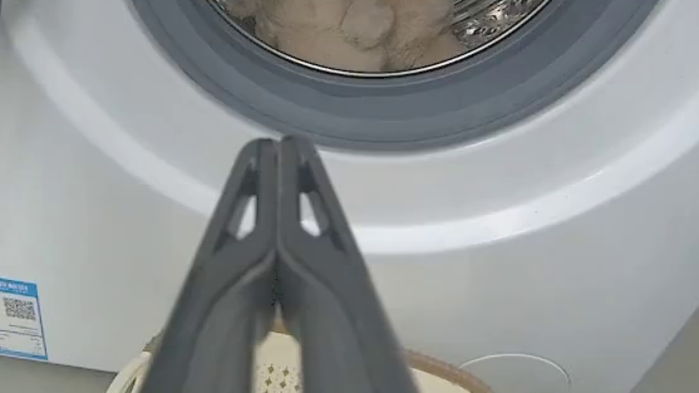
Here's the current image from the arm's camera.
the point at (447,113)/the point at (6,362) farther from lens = point at (6,362)
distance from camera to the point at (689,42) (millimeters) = 383
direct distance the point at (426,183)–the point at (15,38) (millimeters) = 296
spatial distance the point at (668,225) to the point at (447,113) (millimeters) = 178
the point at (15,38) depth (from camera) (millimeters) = 362
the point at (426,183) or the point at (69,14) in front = point at (69,14)
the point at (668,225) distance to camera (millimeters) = 453
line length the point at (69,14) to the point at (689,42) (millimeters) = 389
